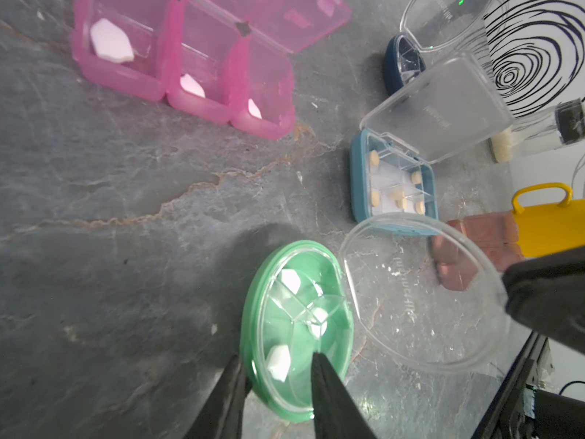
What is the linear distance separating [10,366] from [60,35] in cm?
10.4

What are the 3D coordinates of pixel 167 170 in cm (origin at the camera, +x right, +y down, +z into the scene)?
(-5.4, -1.9, 10.1)

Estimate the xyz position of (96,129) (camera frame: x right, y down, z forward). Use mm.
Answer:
(-73, -31, 87)

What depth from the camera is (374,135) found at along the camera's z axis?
7.02 inches

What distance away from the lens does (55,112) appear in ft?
0.26

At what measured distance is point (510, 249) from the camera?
0.24 metres

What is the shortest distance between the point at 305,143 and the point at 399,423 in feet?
0.67

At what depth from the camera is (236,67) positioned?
0.365ft

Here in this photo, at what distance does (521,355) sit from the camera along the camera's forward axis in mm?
424

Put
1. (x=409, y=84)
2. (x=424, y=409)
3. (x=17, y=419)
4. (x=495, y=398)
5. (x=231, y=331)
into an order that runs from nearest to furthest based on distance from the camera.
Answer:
(x=17, y=419) → (x=231, y=331) → (x=409, y=84) → (x=424, y=409) → (x=495, y=398)

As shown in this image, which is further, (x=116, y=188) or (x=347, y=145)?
(x=347, y=145)

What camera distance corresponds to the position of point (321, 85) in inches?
7.01

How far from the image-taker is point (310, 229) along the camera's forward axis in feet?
0.50

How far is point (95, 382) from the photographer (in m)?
0.08

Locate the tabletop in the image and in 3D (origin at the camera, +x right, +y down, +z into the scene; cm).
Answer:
(80, 235), at (-7.3, 0.5, 8.0)

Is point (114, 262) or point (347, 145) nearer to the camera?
point (114, 262)

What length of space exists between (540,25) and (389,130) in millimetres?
694

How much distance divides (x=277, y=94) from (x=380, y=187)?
0.358ft

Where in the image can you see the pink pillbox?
[193, 86]

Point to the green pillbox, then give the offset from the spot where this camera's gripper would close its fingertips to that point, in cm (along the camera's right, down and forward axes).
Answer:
(260, 299), offset (-0.7, -2.0, 0.7)
